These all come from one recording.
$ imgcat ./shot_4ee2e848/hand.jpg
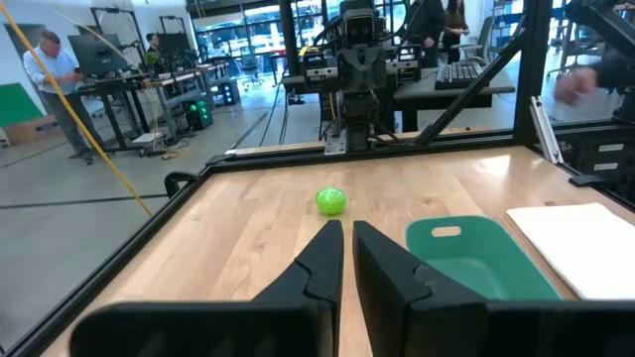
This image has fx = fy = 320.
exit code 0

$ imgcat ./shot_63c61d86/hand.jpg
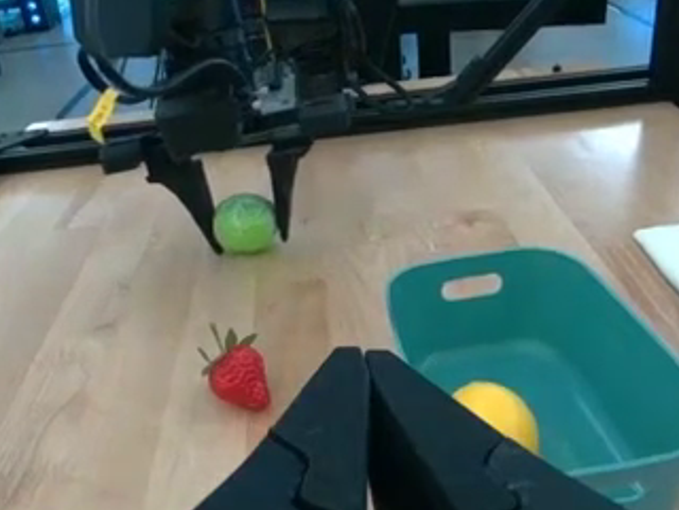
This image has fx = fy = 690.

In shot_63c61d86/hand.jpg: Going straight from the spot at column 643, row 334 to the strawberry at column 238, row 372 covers 197 mm.
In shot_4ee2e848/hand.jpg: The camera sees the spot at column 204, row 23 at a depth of 4645 mm.
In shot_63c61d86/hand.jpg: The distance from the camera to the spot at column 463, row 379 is 373 mm.
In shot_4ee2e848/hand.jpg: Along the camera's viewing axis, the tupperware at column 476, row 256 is 377 mm out.
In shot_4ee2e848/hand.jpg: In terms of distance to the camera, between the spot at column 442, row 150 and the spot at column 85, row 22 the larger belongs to the spot at column 85, row 22.
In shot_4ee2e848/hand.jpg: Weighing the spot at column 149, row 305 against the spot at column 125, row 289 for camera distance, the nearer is the spot at column 149, row 305.
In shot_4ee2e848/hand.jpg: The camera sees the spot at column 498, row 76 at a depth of 977 mm.
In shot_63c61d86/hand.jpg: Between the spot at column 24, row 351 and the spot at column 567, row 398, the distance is 332 mm.
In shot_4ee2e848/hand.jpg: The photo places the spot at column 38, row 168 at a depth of 4232 mm.
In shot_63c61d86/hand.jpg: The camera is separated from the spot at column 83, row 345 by 436 mm.
